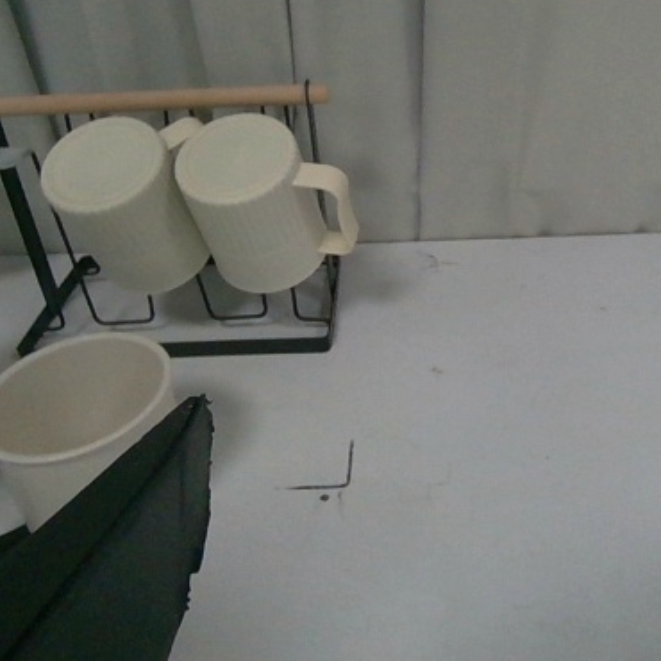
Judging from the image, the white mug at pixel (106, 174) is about 115mm long.
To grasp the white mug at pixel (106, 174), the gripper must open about 69mm.
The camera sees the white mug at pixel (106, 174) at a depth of 423mm.
